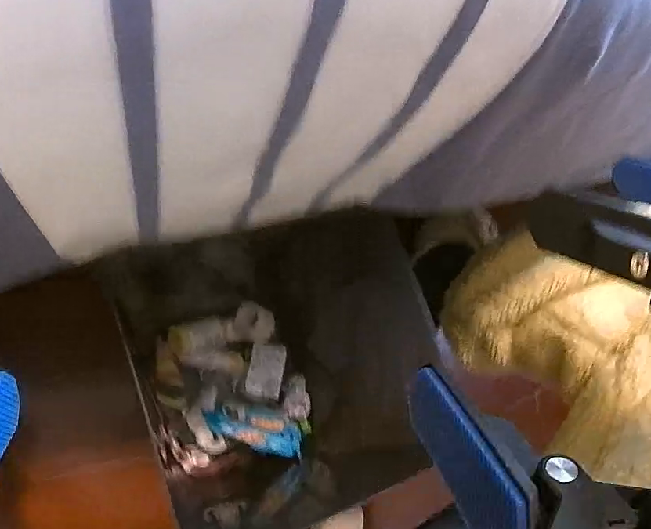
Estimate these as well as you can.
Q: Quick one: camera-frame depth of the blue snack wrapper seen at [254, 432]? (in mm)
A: 452 mm.
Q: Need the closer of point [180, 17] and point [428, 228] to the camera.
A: Point [180, 17].
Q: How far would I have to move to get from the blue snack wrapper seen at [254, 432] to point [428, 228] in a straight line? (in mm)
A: 305 mm.
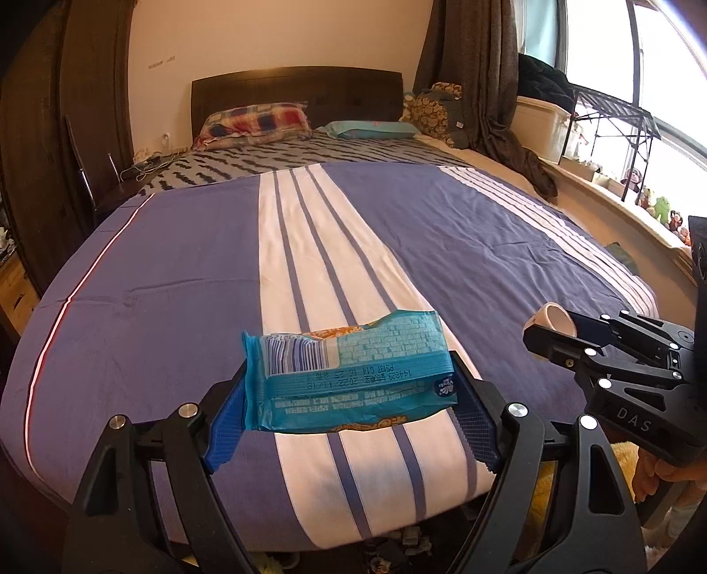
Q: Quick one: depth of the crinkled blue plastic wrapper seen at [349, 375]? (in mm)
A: 91 mm.
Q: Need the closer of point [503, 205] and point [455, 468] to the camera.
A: Point [455, 468].
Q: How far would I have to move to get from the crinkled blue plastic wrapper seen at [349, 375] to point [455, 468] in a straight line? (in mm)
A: 177 mm.
